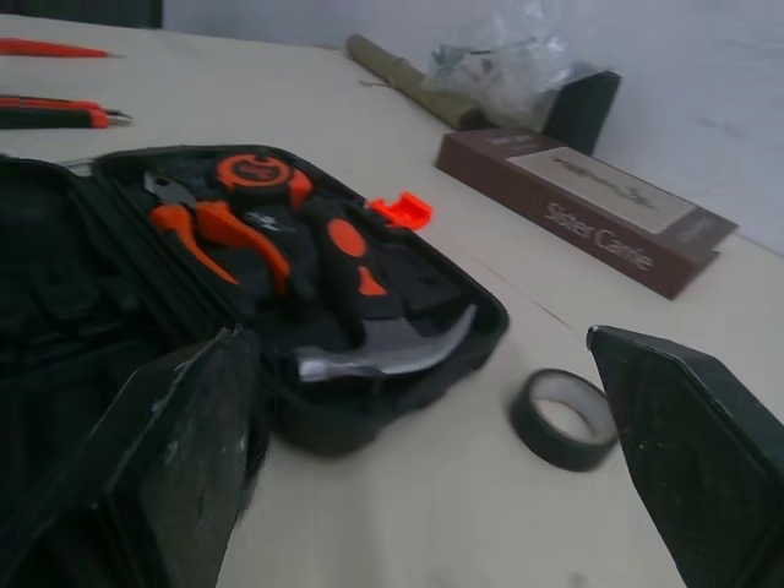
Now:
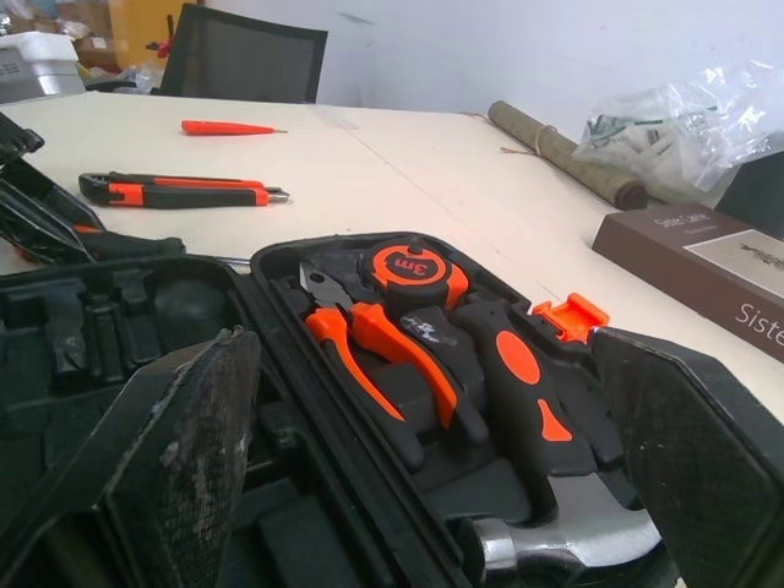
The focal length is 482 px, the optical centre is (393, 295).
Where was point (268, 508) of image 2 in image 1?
[116, 357]
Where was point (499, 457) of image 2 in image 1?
[325, 312]
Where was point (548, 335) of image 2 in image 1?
[379, 224]
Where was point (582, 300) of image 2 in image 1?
[412, 198]
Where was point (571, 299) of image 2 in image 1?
[403, 197]
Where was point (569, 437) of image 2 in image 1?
[383, 293]
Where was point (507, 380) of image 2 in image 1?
[335, 254]
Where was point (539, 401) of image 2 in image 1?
[360, 267]
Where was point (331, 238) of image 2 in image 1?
[177, 148]
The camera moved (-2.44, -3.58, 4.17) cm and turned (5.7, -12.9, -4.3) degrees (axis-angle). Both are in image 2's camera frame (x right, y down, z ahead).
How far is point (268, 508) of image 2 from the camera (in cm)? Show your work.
Match in image 1: (116, 357)
Lens distortion: small
Corrected for the turn = (116, 357) rotated by (-5.7, 12.9, 4.3) degrees = (238, 383)
Shift in y = 383 − 508 = -125 px
Pixels from centre = 383 − 295 = 88 px
Depth = (focal length × move down − pixels from centre × move ahead) / shift = (482 × (-3.58) − 88 × 4.17) / (-125) = (-1725.56 − 366.96) / (-125) = -2092.52 / (-125) = 16.7 cm
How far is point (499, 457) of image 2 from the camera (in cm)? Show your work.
Match in image 1: (325, 312)
Lens distortion: small
Corrected for the turn = (325, 312) rotated by (-5.7, 12.9, 4.3) degrees = (431, 359)
Shift in y = 359 − 457 = -98 px
Pixels from centre = 359 − 295 = 64 px
Depth = (focal length × move down − pixels from centre × move ahead) / shift = (482 × (-3.58) − 64 × 4.17) / (-98) = (-1725.56 − 266.88) / (-98) = -1992.44 / (-98) = 20.3 cm
